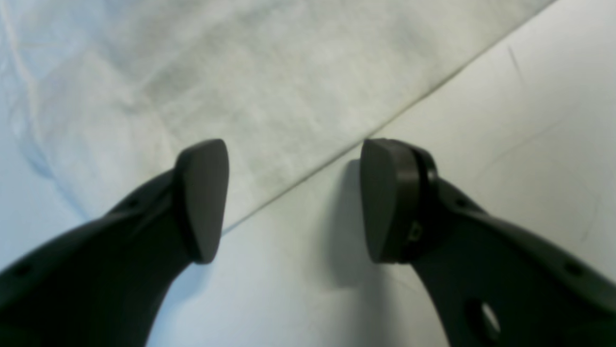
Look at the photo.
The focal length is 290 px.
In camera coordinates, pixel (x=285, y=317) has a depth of 127 mm.
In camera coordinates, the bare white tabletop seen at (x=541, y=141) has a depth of 108 mm.
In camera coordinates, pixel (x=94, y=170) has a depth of 149 mm.
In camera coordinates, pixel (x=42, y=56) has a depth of 159 mm.
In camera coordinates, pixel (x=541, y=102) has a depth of 109 mm.
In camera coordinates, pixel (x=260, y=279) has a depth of 130 mm.
